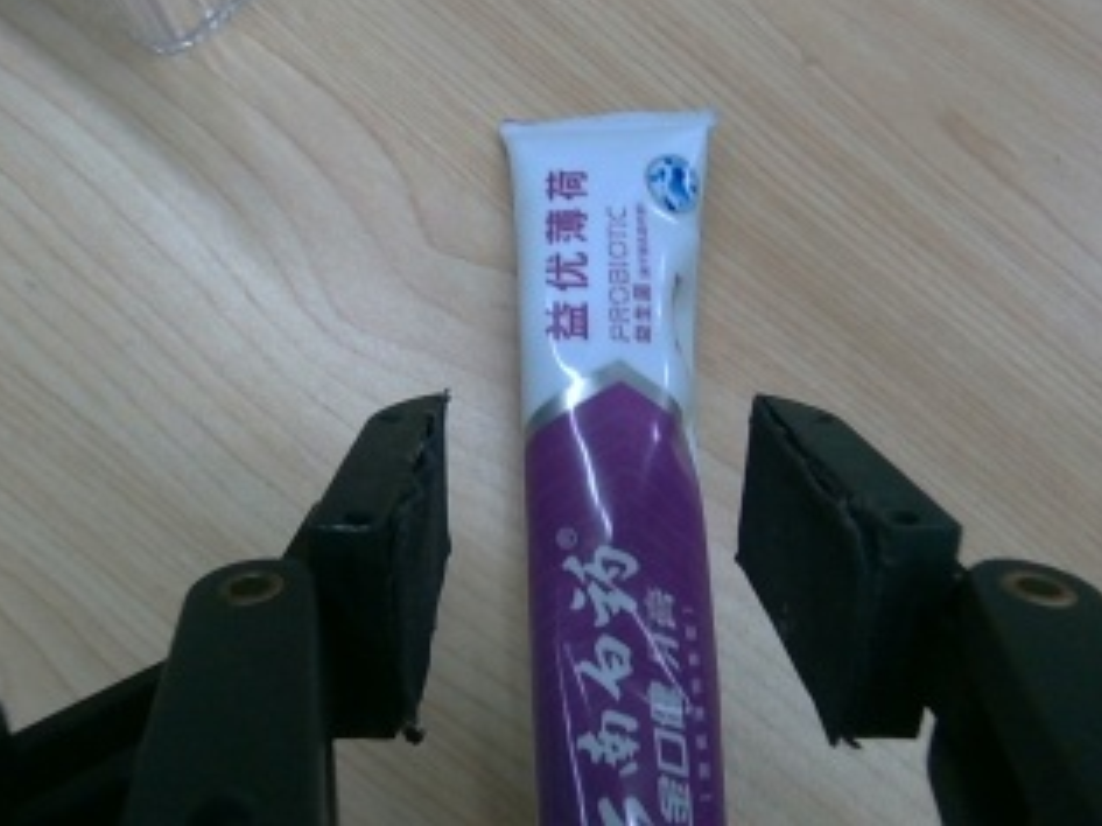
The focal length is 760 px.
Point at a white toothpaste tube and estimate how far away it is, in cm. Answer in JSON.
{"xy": [610, 169], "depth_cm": 15.4}
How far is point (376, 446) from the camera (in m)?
0.085
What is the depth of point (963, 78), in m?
0.187
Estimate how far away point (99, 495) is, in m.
0.147
